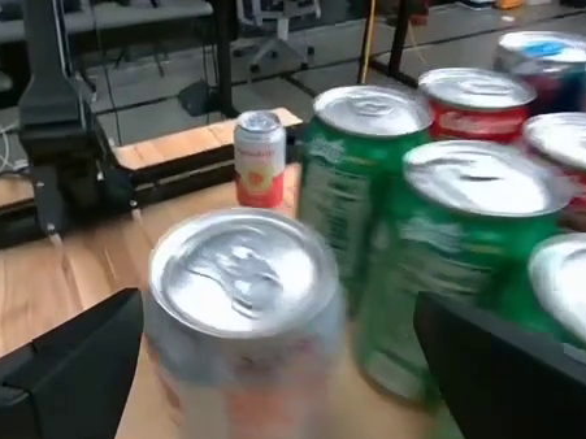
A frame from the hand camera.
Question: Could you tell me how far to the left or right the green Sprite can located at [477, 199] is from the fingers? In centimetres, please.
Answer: Roughly 7 centimeters to the right for the green Sprite can located at [477, 199].

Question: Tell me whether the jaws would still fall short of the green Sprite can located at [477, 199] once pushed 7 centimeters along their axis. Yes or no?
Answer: no

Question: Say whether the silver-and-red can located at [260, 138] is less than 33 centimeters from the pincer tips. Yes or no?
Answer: no

